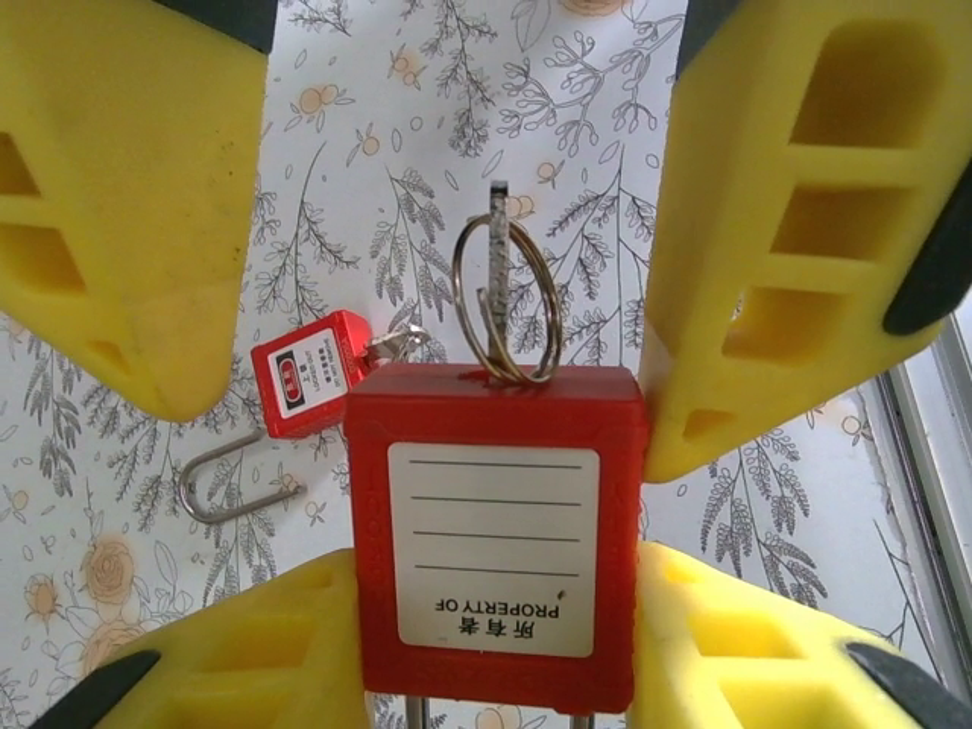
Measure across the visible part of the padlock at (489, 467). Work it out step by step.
True span ≈ 3.6 cm
Edges: (350, 459), (640, 476)
Span in the image = √((640 - 350)² + (476 - 459)²) = 290 px
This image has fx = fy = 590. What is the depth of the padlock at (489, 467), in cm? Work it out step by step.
Depth = focal length · true span / span in the image = 590 · 3.6 / 290 = 7.3 cm
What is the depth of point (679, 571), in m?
0.08
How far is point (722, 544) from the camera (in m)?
0.20
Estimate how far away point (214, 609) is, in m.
0.07
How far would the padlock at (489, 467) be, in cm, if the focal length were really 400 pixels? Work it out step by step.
Depth = focal length · true span / span in the image = 400 · 3.6 / 290 = 5.0 cm
